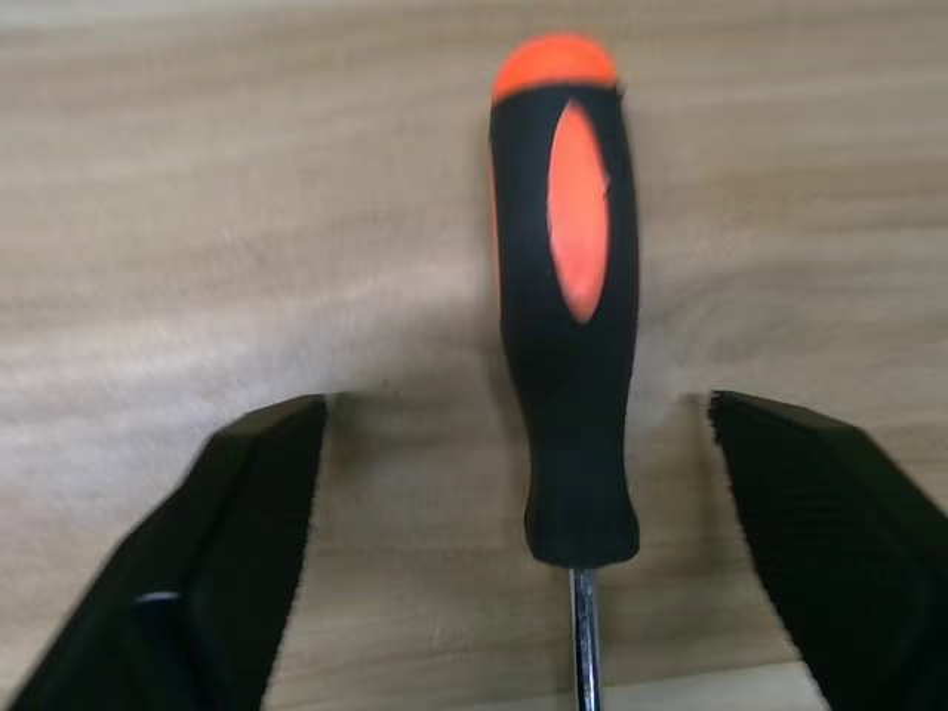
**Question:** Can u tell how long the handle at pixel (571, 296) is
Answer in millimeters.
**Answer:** ~86 mm

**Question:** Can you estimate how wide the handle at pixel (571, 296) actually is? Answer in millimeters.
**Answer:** ~22 mm

